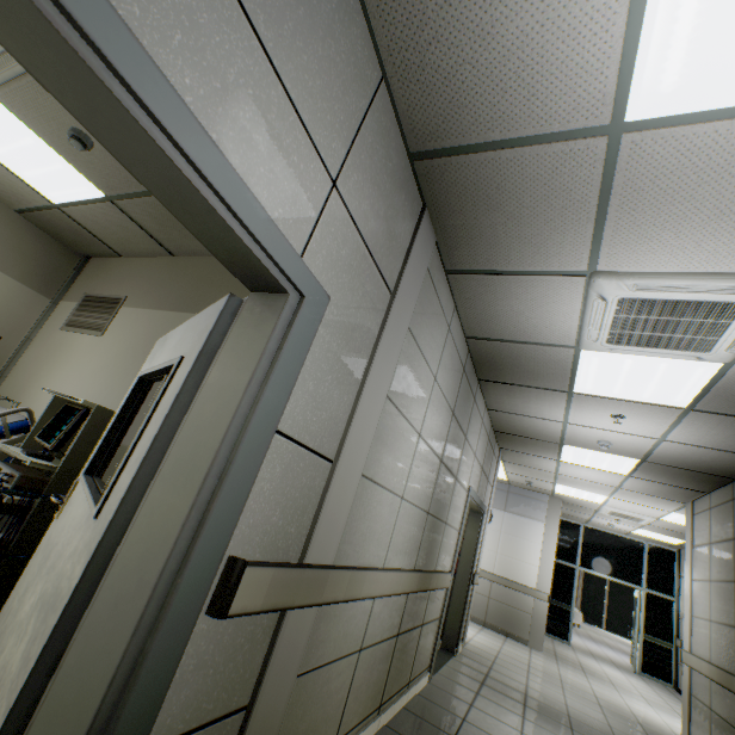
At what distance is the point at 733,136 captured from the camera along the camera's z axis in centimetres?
160

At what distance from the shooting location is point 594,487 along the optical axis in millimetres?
7488

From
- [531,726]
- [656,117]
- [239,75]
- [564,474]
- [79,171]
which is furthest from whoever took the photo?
[564,474]

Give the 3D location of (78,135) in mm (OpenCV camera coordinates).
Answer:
(-2145, -1719, 2784)

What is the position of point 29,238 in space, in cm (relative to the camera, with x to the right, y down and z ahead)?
(-414, -158, 460)

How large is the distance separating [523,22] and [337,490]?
2.12 meters

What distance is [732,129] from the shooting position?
1.57 meters

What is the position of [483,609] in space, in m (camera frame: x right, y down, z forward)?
(2.72, 5.67, 9.06)

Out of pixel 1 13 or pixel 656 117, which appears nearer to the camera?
pixel 1 13

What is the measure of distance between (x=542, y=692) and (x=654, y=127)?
685 centimetres

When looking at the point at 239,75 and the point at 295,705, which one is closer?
the point at 239,75

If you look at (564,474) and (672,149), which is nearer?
(672,149)

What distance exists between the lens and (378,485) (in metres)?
2.40

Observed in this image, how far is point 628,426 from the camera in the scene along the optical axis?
14.7 ft

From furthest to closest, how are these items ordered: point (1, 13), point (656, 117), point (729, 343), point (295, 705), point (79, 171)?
point (79, 171) > point (729, 343) > point (295, 705) > point (656, 117) > point (1, 13)

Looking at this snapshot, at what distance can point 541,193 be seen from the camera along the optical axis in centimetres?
211

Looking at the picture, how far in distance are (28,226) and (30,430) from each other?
3.26 metres

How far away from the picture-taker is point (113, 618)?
3.52ft

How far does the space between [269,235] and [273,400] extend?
1.86ft

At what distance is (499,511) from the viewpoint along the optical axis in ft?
32.3

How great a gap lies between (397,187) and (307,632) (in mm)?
2312

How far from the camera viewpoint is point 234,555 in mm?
1352

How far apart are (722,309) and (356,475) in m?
2.46
